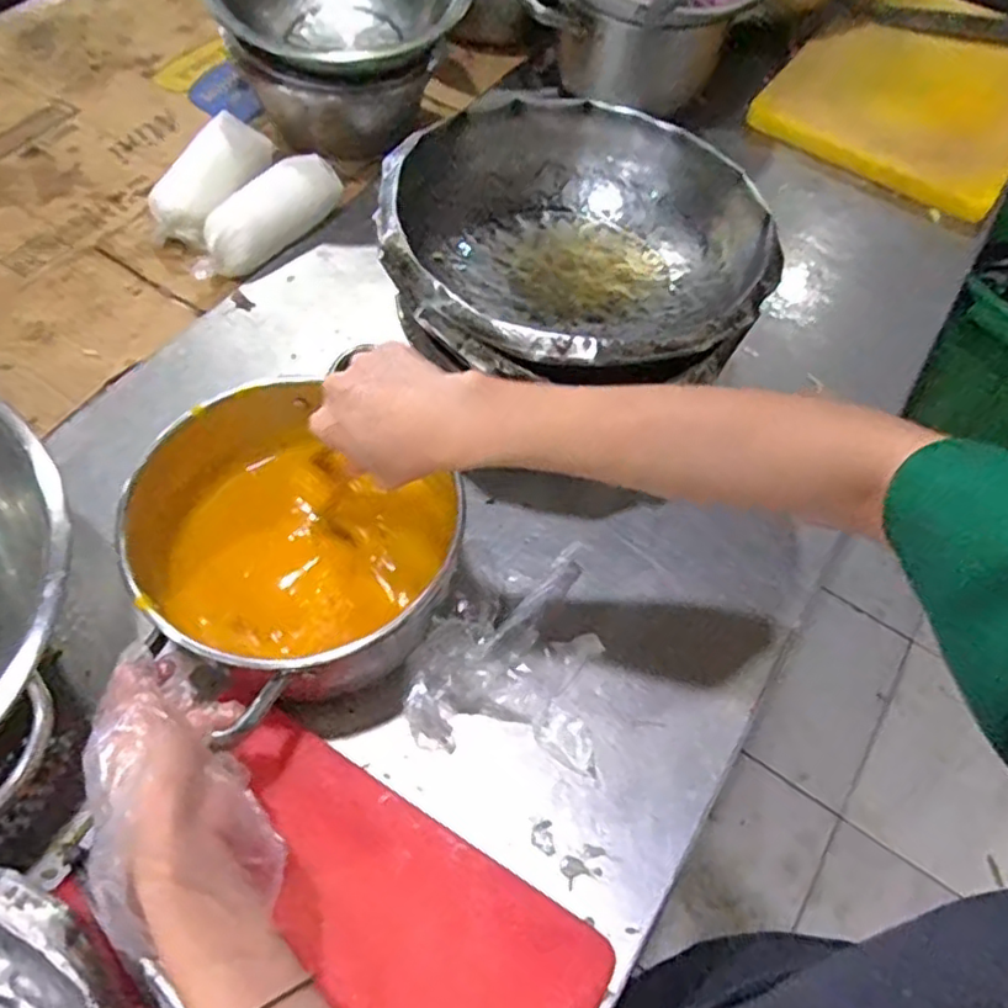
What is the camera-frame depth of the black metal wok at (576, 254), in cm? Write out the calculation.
Opposite edges: (378, 247), (783, 249)
Physical size across the line of sight: about 30.5 cm
Apparent size = sqrt((783 - 378)^2 + (249 - 247)^2) = 405 px
Focal length: about 750 px
Distance from the camera = focal length * physical size / apparent size = 750 * 30.5 / 405 = 56.5 cm
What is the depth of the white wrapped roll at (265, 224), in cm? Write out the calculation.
Opposite edges: (207, 258), (333, 169)
Physical size across the line of sight: about 15.2 cm
Apparent size = sqrt((333 - 207)^2 + (258 - 169)^2) = 154 px
Distance from the camera = focal length * physical size / apparent size = 750 * 15.2 / 154 = 74.0 cm
